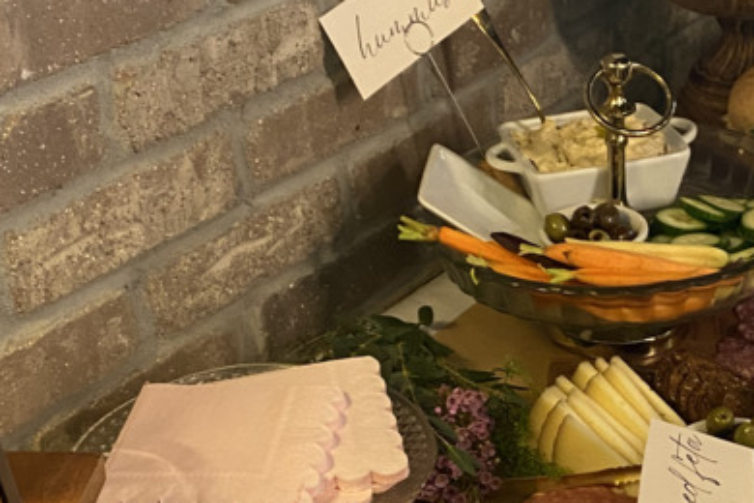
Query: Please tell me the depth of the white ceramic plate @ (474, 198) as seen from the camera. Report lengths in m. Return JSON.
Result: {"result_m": 1.368}
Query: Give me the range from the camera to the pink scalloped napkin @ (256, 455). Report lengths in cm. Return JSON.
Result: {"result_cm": 105.8}
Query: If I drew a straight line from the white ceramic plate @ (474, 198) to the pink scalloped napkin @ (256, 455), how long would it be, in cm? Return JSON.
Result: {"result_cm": 37.0}
